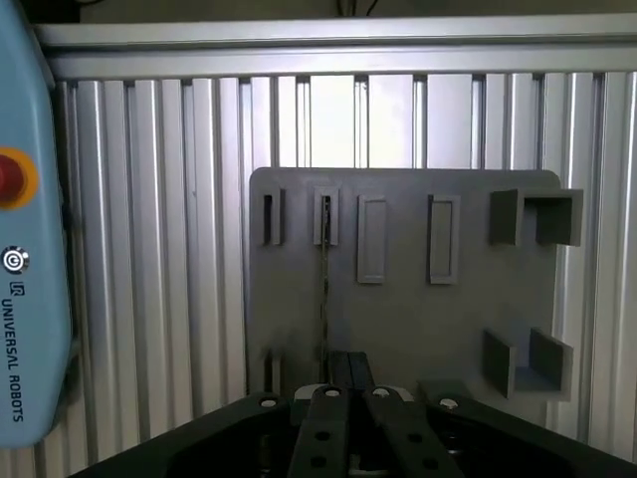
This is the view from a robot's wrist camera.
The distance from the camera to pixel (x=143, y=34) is 264 mm.
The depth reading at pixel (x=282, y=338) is 270 mm.
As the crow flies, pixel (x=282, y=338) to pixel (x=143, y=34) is 228 mm.
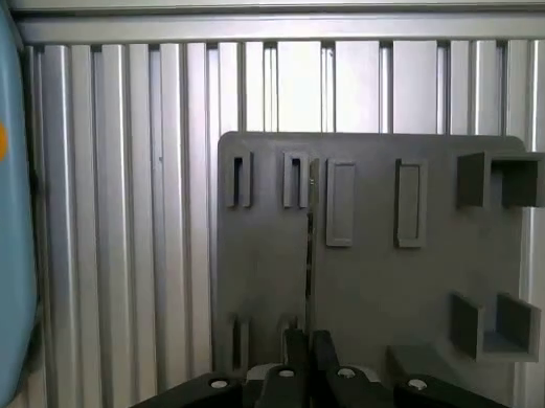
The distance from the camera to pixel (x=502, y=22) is 282 mm.
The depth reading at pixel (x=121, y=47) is 286 mm.
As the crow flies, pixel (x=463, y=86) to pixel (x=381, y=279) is 145 mm.
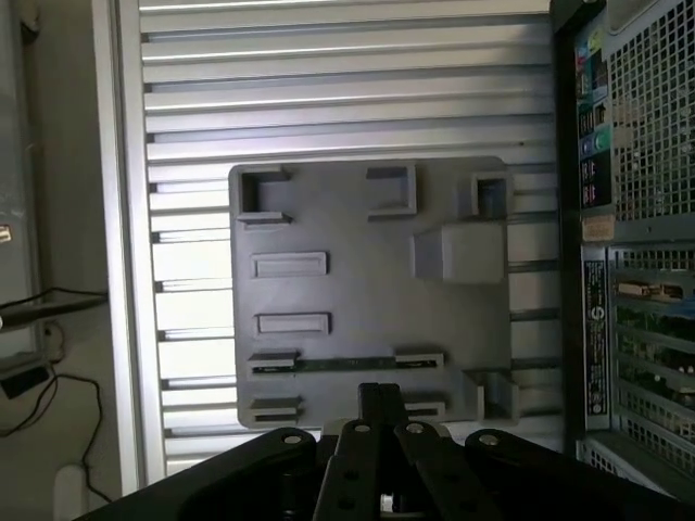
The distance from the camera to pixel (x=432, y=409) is 317 mm.
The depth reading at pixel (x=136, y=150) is 341 mm.
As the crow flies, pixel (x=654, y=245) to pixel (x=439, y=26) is 228 mm.
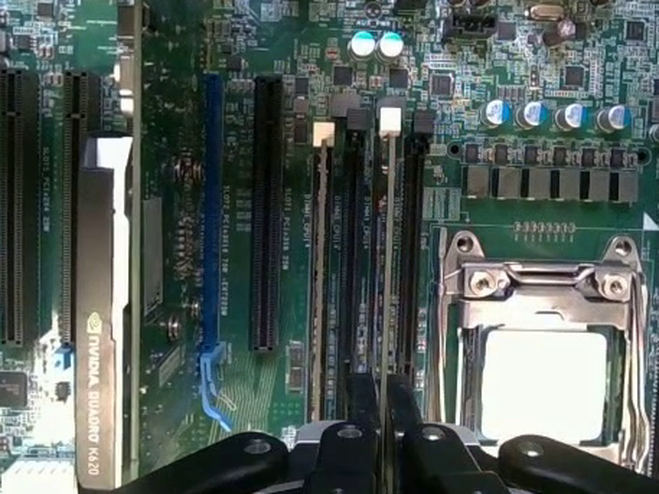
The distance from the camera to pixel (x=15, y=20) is 184 mm.
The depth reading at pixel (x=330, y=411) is 198 mm.
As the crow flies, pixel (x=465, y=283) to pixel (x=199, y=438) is 105 mm.
